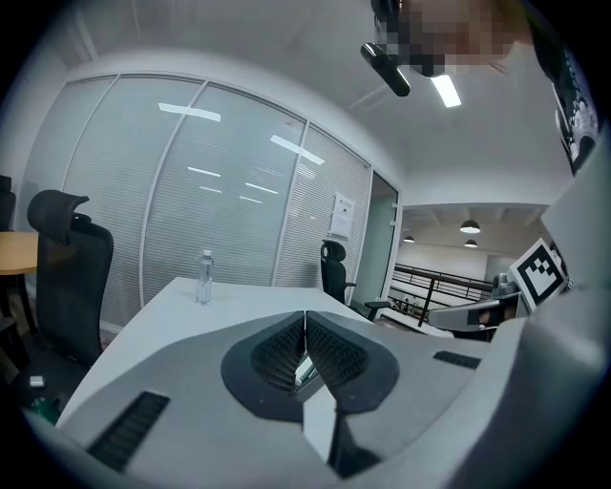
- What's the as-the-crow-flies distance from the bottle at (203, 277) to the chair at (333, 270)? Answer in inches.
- ~34.4 inches.
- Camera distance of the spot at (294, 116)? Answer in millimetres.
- ~1214 millimetres.
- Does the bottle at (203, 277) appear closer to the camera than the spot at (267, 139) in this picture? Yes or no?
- Yes.
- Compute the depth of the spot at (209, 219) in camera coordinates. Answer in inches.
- ~38.2 inches.
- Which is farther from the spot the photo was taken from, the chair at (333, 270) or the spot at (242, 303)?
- The chair at (333, 270).
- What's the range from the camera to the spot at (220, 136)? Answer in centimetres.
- ~92.4 centimetres.
